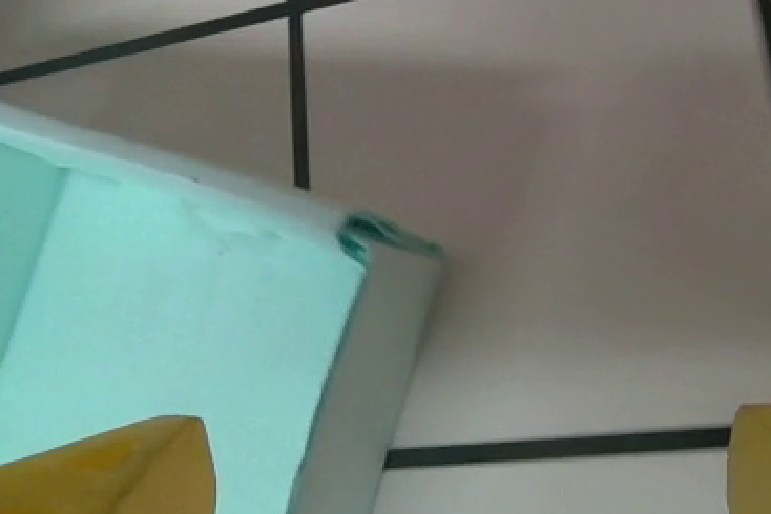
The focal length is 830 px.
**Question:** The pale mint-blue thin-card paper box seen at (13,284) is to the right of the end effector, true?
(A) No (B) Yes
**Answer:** A

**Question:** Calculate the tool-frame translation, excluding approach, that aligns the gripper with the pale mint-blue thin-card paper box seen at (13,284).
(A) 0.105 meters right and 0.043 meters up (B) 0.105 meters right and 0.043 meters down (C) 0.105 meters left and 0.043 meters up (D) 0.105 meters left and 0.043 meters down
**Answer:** D

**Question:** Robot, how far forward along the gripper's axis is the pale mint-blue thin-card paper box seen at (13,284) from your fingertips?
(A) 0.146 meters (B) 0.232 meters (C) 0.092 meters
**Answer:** C

